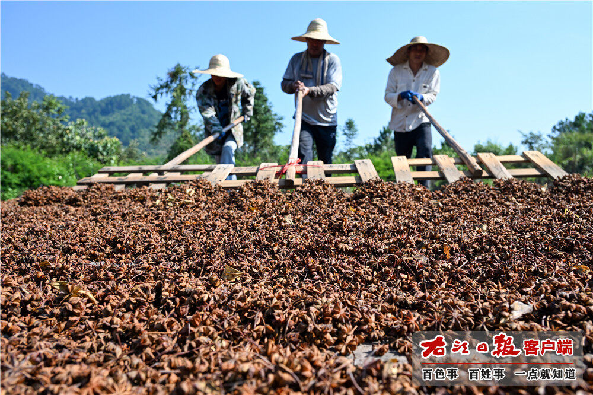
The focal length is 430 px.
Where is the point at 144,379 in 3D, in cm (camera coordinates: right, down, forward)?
(-53, 64, 150)

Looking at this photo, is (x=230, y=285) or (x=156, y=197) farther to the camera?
(x=156, y=197)

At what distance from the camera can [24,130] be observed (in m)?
24.3

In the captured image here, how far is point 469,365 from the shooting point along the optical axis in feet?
5.07

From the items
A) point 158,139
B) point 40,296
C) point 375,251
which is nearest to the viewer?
point 40,296

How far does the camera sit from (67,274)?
2.39 meters

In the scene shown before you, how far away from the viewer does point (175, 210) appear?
12.0ft

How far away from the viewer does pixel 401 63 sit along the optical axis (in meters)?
6.08

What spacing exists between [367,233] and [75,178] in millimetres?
11488

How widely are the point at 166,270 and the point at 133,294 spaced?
280mm

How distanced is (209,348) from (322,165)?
343 cm

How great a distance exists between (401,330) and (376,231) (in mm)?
1093

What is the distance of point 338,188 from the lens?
4684 mm

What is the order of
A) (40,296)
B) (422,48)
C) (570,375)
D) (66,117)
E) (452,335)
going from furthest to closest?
(66,117) → (422,48) → (40,296) → (452,335) → (570,375)

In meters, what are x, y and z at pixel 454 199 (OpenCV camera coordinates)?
(1.37, 0.02, 3.70)

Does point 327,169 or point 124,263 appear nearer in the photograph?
point 124,263

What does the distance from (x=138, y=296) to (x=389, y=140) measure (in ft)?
61.9

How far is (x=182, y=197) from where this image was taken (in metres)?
3.91

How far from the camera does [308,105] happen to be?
578 cm

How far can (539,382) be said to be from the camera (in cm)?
142

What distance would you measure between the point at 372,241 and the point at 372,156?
43.0ft

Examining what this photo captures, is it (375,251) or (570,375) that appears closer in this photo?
(570,375)

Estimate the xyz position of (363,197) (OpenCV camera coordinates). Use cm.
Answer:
(60, 0, 385)
